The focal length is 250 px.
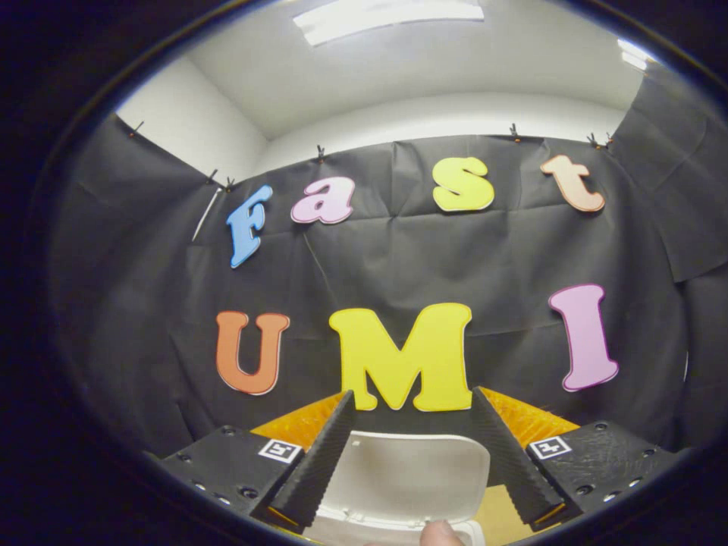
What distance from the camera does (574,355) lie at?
359mm

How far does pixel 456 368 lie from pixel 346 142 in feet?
5.38

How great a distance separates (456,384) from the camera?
461 mm

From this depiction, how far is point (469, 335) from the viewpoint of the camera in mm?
496

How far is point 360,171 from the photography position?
83.6 cm

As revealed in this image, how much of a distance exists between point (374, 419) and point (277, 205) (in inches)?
34.96

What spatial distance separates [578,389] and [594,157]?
3.056 ft

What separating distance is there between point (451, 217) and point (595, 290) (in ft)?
1.53

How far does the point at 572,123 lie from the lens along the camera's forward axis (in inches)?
32.89

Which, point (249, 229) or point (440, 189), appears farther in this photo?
point (249, 229)

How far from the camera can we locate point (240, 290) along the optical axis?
76.1cm

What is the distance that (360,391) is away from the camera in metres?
0.53

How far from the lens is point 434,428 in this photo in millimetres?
434

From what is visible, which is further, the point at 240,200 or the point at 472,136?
the point at 240,200

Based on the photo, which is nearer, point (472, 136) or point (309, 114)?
point (472, 136)

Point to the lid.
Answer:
(406, 478)

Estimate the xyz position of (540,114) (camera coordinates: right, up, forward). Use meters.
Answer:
(1.093, 1.272, 0.952)

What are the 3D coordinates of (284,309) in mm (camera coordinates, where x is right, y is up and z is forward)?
(-241, -118, 688)
